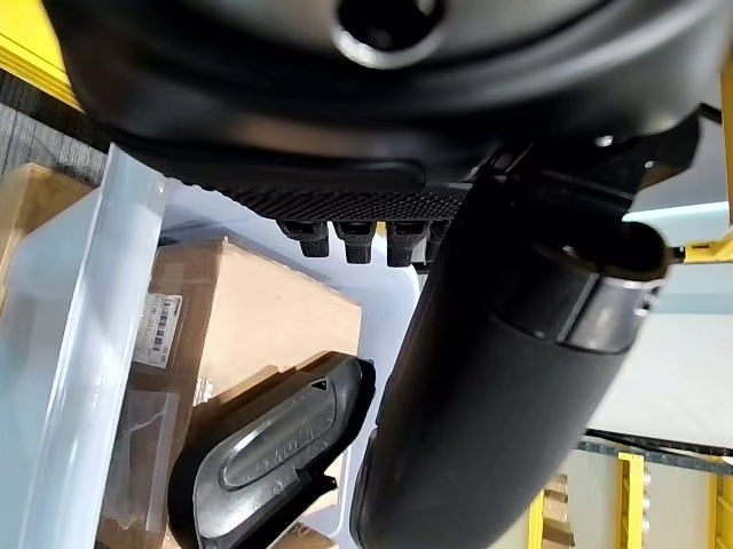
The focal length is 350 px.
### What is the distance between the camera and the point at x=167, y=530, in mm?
273

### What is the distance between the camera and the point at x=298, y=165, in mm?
61

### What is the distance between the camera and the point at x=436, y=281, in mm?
65

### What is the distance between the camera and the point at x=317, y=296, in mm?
439

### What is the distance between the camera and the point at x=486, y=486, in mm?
68

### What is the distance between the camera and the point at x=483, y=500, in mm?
69

